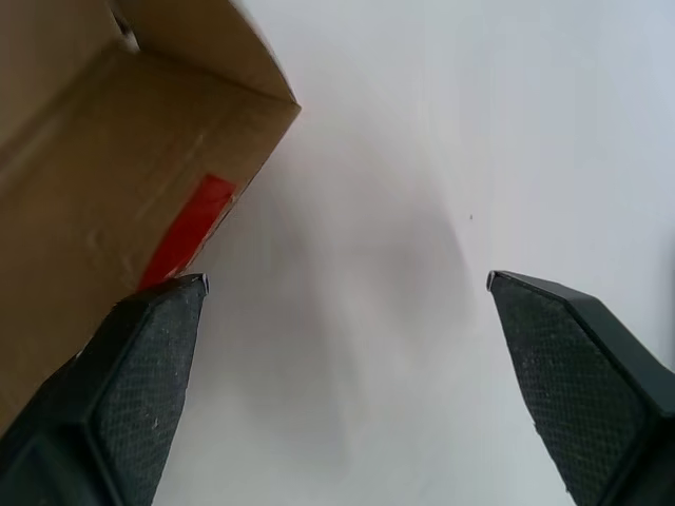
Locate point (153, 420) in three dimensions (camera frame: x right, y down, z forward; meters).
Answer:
(-0.030, 0.028, 0.071)

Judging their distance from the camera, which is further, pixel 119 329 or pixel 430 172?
pixel 430 172

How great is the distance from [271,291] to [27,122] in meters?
0.082

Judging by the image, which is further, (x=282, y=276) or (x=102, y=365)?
(x=282, y=276)

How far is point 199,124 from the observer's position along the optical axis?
0.374ft

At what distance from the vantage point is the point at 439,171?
0.449 feet

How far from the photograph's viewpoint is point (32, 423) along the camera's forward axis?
5.4 cm

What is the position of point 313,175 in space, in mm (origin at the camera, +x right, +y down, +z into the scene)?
(-5, -24, 130)

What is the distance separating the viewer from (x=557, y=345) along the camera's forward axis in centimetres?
7.3

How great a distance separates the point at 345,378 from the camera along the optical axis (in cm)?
11.5

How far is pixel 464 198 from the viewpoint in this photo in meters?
0.135

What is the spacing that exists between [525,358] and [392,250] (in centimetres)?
5.2

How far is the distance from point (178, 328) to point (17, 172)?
74mm

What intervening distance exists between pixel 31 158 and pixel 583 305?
13.8cm

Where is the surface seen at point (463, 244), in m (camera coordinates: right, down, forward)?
(0.042, -0.003, 0.129)

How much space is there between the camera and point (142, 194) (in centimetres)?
10.9

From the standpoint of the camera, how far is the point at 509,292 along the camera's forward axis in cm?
9.4

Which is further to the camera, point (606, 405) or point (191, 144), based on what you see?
point (191, 144)

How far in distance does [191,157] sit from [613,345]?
0.334ft

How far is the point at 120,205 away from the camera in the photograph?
0.356 ft

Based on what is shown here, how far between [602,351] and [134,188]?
10.9 cm
